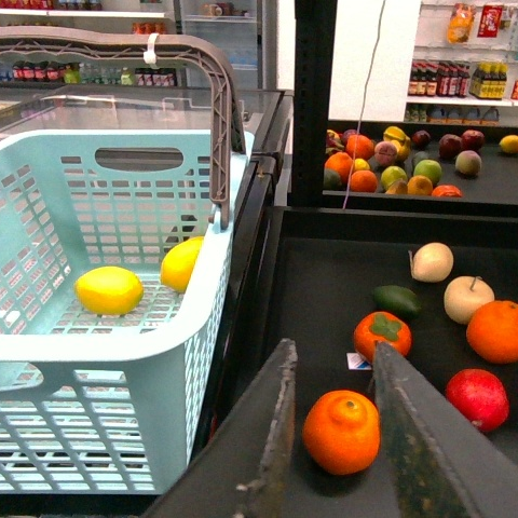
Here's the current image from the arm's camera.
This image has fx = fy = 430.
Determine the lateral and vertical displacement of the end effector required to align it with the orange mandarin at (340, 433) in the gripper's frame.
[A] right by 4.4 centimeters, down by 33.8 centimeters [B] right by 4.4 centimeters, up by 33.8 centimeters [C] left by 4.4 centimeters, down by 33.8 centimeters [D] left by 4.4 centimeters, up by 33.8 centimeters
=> [A]
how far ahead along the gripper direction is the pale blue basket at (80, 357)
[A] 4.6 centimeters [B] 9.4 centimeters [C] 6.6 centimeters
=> [C]
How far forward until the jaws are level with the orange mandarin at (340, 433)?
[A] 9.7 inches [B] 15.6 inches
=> [A]
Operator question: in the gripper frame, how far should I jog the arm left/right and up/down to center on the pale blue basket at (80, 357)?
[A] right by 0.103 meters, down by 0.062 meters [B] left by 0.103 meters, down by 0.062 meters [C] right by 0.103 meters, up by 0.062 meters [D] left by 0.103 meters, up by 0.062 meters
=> [B]
